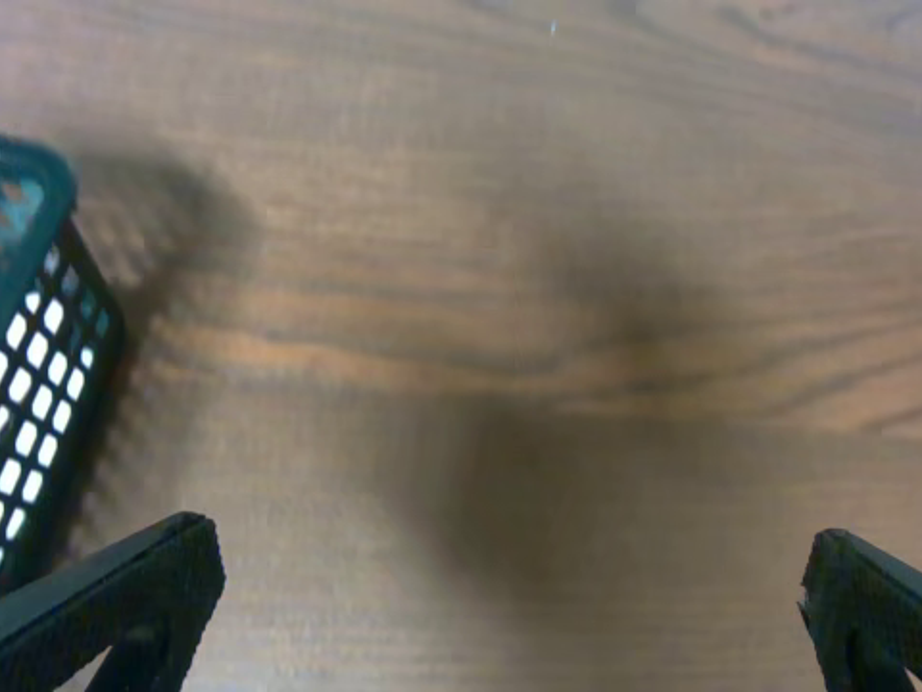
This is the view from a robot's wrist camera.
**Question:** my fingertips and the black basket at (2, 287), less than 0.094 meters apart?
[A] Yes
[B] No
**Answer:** [B]

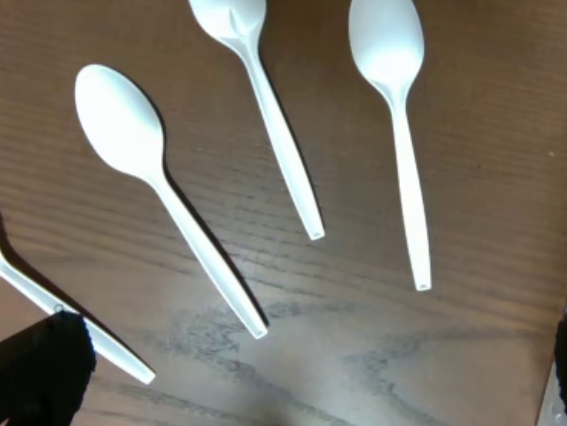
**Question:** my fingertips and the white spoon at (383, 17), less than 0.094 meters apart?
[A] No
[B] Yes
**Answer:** [A]

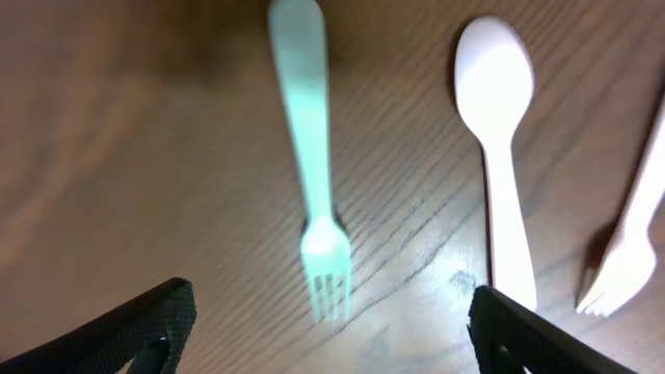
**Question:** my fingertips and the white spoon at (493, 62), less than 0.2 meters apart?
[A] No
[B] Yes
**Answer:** [B]

